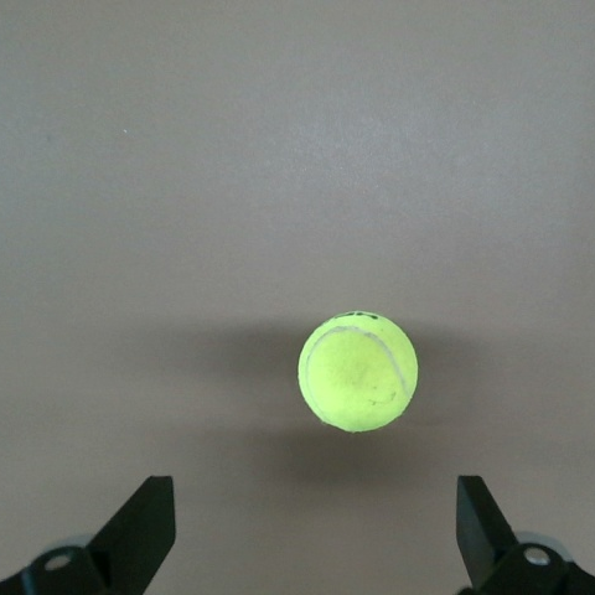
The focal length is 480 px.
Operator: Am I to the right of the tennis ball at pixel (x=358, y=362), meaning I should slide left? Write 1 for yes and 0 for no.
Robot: 0
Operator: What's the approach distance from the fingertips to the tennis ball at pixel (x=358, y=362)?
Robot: around 81 mm
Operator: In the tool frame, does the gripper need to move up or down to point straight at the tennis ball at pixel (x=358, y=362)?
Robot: up
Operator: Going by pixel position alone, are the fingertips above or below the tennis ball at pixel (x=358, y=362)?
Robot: below
